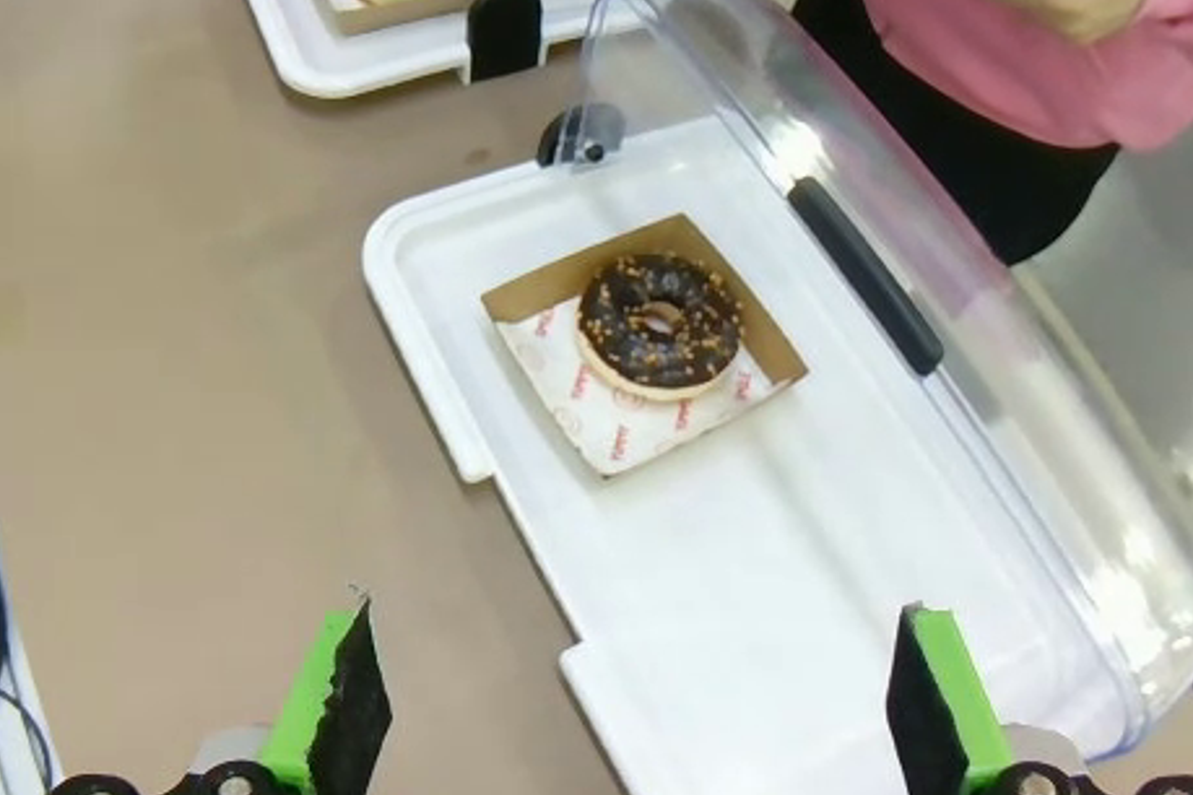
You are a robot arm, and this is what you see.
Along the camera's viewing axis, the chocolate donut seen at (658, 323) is 52.6 centimetres out.
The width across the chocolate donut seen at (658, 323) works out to 9.1 centimetres.
